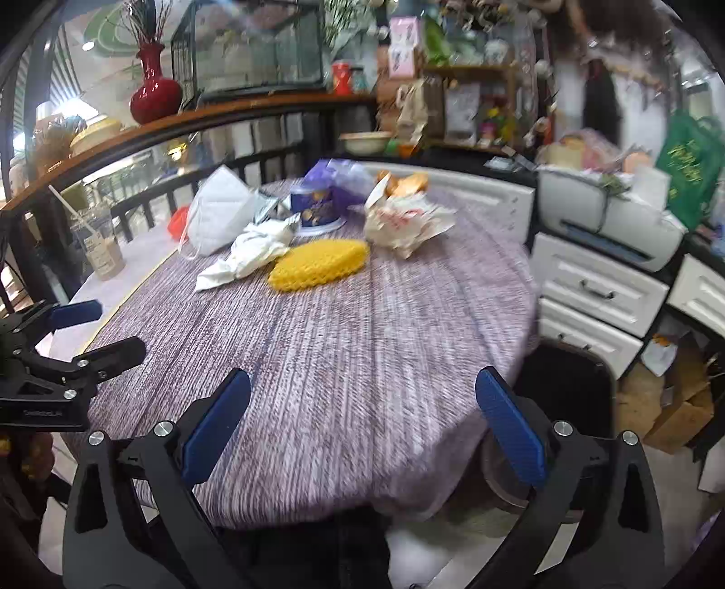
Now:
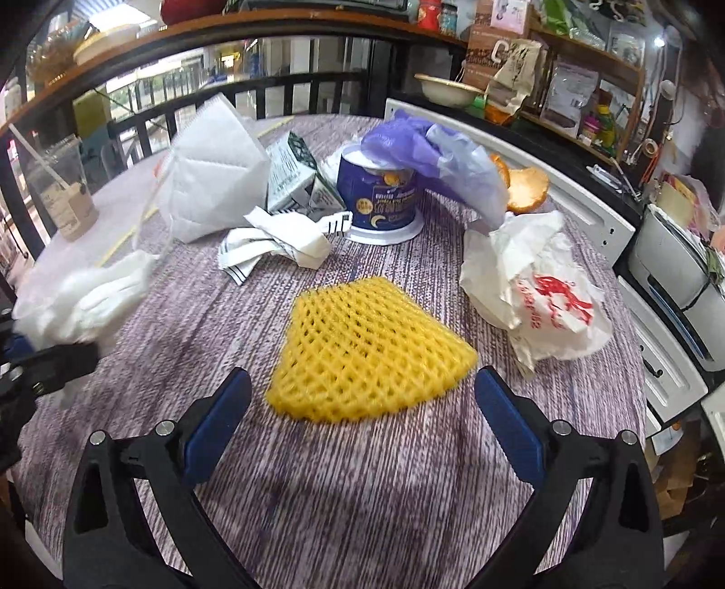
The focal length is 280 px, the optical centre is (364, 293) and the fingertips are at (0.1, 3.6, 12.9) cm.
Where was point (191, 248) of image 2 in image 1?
[209, 258]
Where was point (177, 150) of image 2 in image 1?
[200, 198]
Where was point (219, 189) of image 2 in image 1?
[227, 217]
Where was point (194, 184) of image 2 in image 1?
[212, 216]
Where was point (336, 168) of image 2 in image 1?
[289, 201]
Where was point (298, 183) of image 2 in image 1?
[270, 207]
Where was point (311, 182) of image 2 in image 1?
[276, 205]
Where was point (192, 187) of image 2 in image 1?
[211, 219]
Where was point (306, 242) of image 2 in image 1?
[279, 230]
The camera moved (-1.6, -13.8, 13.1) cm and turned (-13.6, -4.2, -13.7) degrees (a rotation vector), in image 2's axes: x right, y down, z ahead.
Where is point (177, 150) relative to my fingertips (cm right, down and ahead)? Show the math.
Match in image 1: (200, 198)
Lens distortion: large, but it has little effect on this depth
With the camera's turn undone = (200, 198) rotated by (13.6, 4.2, 13.7) degrees = (244, 82)
Shift in y = 82 − 150 = -68 px
Pixels from centre = 82 − 293 = -211 px
Depth = (focal length × move down − pixels from centre × move ahead) ÷ shift = (280 × (-13.8) − (-211) × 13.1) ÷ (-68) = (-3864 − (-2764.1)) ÷ (-68) = -1099.9 ÷ (-68) = 16.2 cm
Right of the camera ≈ -14.8 cm
Down from the camera ≈ -11.3 cm
Offset = (right, down, depth) − fingertips = (-14.8, -11.3, 16.2) − (0.1, 3.6, 12.9) = (-14.9, -14.9, 3.3) cm
Would the fingertips close on that exact spot? no
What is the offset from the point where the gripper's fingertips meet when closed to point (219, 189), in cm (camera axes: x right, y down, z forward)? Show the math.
Match in image 1: (227, 217)
Lens distortion: too large to triangulate
Estimated depth ≈ 17.2 cm
Right of the camera ≈ -10.5 cm
Down from the camera ≈ -7.5 cm
Offset = (right, down, depth) − fingertips = (-10.5, -7.5, 17.2) − (0.1, 3.6, 12.9) = (-10.6, -11.1, 4.3) cm
Would the fingertips close on that exact spot? no
